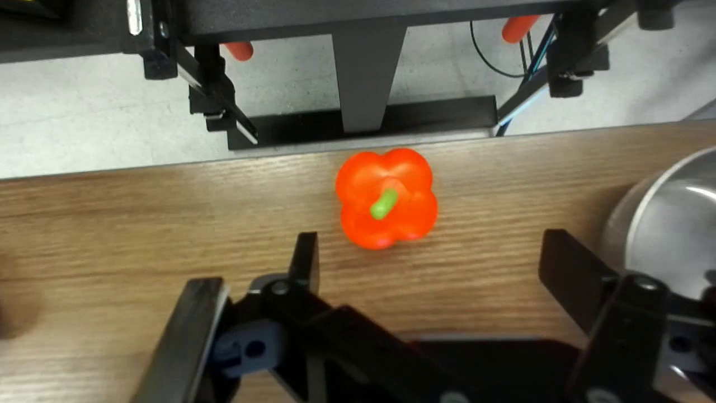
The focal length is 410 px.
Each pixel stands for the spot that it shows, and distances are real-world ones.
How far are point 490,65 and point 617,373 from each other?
874mm

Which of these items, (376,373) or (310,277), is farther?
(310,277)

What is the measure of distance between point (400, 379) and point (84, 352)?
9.63 inches

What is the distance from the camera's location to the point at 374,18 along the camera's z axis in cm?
24.6

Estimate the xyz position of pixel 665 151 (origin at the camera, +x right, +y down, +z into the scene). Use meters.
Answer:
(0.182, -0.031, 0.246)

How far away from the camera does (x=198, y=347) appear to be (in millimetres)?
91

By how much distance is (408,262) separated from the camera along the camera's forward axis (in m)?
0.245

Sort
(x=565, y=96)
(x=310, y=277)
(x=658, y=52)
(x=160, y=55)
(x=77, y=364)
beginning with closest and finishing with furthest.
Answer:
(x=310, y=277) < (x=160, y=55) < (x=77, y=364) < (x=565, y=96) < (x=658, y=52)

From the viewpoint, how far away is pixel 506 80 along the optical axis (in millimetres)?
936

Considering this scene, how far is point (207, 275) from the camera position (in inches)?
9.66

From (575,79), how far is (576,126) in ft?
2.443

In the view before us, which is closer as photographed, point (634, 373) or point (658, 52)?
point (634, 373)

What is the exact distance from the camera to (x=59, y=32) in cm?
24.8

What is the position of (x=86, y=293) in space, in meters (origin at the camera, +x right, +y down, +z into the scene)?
(-0.163, 0.053, 0.245)

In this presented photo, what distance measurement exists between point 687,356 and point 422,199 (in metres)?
0.123

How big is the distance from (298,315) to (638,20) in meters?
0.236

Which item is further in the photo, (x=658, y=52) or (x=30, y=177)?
(x=658, y=52)

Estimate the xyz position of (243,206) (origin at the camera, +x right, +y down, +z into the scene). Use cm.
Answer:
(-7.0, 0.2, 24.7)

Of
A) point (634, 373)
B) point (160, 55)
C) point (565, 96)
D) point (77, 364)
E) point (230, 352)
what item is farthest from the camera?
point (565, 96)

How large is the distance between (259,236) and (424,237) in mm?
99

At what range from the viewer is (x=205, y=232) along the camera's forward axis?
24.6 cm

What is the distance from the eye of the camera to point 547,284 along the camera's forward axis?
15.8 centimetres

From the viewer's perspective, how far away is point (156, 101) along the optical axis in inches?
37.82
